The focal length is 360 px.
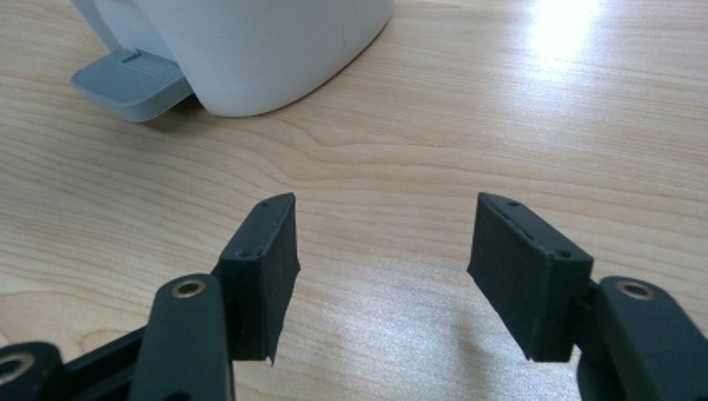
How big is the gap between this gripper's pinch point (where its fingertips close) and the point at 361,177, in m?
0.059

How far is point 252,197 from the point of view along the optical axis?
168mm

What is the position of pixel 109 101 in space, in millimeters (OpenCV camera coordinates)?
(-123, -50, 181)

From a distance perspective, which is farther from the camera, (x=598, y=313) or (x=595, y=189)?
(x=595, y=189)

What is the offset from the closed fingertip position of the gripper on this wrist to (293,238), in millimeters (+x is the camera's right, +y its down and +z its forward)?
(-25, 3, -17)

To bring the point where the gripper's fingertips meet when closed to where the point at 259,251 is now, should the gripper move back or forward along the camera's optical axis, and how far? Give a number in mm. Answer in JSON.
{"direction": "back", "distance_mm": 42}

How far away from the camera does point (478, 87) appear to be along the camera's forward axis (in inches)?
7.85

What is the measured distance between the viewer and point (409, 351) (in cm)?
11.9

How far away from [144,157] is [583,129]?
8.82 inches

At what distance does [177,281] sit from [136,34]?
19.1cm

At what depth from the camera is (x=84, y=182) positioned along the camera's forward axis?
189mm

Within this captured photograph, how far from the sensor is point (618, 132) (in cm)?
16.8

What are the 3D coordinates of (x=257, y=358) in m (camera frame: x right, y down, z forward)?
(-0.019, 0.032, 0.073)

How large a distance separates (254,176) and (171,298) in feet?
0.390

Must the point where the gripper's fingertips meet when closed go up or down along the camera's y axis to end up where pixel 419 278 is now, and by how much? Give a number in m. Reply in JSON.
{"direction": "down", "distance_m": 0.022}

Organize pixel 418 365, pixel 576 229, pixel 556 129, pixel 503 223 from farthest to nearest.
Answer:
1. pixel 556 129
2. pixel 576 229
3. pixel 418 365
4. pixel 503 223

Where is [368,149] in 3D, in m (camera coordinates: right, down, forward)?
(0.007, -0.025, 0.179)

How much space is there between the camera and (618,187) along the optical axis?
149 millimetres

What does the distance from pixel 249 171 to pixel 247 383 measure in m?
0.098

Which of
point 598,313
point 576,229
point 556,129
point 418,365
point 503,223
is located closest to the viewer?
point 598,313

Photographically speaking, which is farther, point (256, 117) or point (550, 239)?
point (256, 117)

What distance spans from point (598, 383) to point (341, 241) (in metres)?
0.099

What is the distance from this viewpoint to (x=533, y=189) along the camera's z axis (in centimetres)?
15.3

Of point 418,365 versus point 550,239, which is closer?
point 550,239

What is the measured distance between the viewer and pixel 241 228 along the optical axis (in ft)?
0.264

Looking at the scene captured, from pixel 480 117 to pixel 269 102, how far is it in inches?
4.39

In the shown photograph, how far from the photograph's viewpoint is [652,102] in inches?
6.99
